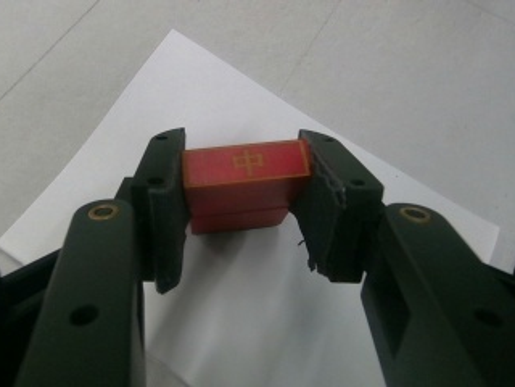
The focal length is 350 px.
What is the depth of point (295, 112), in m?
0.143
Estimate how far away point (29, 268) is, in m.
0.075
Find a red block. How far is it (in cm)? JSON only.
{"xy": [247, 179], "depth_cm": 9.5}
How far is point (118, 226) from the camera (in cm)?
7.3
